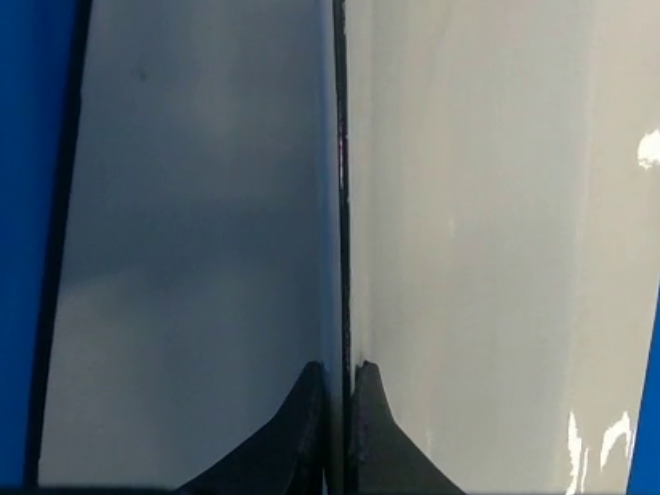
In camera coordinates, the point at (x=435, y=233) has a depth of 189mm.
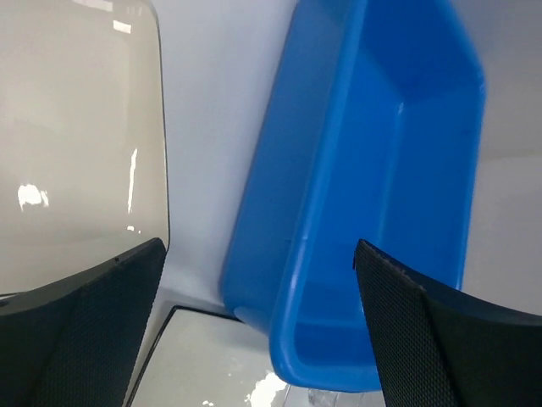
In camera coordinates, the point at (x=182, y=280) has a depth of 357mm.
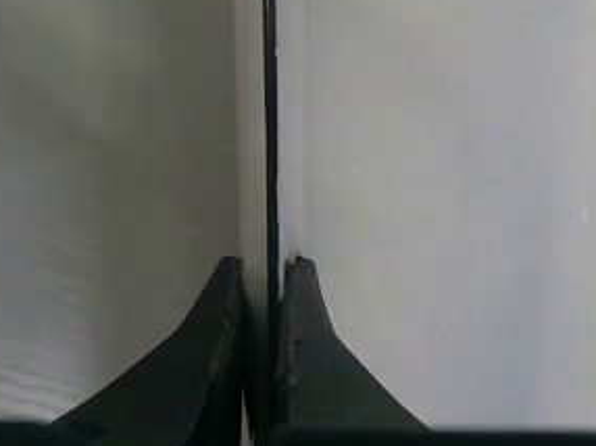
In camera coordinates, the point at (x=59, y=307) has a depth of 172mm.
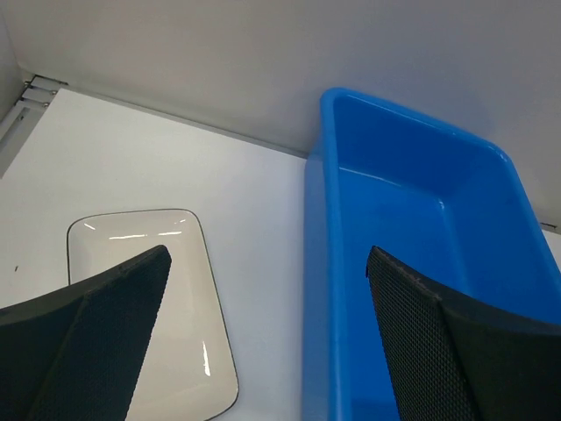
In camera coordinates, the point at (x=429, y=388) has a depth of 86mm.
